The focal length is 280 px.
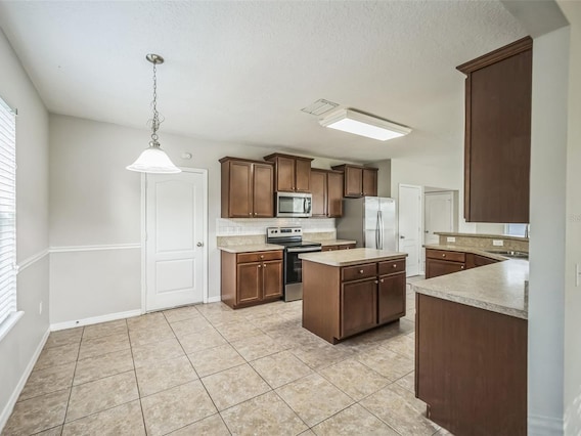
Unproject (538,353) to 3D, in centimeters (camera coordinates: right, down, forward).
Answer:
(110, 60, 132)

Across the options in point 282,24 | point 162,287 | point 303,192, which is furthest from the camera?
point 303,192

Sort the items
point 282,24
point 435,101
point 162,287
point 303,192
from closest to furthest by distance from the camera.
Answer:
point 282,24
point 435,101
point 162,287
point 303,192

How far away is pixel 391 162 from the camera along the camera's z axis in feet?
19.3

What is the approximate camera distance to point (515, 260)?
2932 mm

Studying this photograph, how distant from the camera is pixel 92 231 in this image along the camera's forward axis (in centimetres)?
341

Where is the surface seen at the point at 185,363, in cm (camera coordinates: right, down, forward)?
(-95, 132, 254)

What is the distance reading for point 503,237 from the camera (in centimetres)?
387

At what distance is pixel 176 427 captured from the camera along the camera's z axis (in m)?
1.77

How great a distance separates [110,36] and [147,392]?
2530mm

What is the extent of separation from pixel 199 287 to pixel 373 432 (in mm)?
3132

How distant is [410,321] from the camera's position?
3.59 metres

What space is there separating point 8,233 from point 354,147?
4.47m

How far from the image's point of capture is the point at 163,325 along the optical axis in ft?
11.1

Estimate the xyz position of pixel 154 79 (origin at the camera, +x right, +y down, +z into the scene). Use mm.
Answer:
(-1161, -1183, 2380)

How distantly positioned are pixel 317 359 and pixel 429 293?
1.32 meters

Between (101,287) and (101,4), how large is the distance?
10.2 ft

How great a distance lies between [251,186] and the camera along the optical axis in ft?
14.4

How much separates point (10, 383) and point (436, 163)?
705 cm

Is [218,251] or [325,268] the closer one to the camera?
[325,268]

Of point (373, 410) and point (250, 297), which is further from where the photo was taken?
point (250, 297)

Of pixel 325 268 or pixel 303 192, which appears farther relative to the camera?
pixel 303 192

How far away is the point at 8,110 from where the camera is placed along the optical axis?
190 cm
